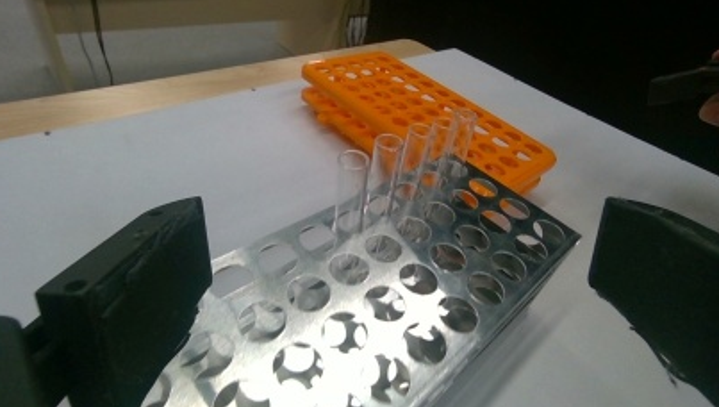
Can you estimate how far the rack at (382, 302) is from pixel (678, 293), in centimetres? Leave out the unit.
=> 11.4
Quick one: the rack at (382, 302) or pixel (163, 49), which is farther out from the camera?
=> pixel (163, 49)
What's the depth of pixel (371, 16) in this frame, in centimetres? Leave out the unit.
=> 154.0
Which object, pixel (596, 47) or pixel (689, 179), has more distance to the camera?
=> pixel (596, 47)
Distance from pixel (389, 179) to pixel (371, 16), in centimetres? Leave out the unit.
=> 150.1
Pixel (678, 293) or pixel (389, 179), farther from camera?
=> pixel (389, 179)
